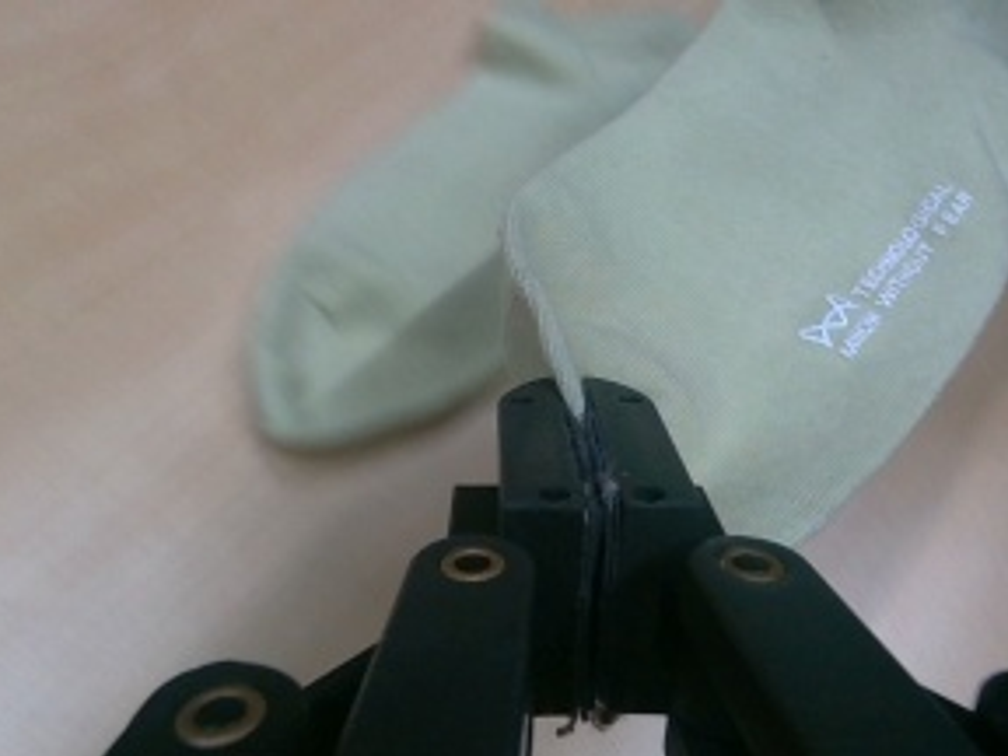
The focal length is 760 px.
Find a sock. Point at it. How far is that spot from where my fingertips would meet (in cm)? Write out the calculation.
Where the fingertips would meet: pixel (562, 471), depth ≈ 11.4 cm
Sock: pixel (761, 246), depth ≈ 12.7 cm
Ahead = object depth - fingertip depth = 12.7 - 11.4 = 1.3 cm
Right of the fingertips ≈ 3.5 cm
Down from the fingertips ≈ -3.7 cm
Total distance = √(ahead² + right² + down²) = √(1.3² + 3.5² + (-3.7)²) = 5.3 cm
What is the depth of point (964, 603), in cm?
18.5
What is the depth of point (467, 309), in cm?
20.9
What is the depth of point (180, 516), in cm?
17.5
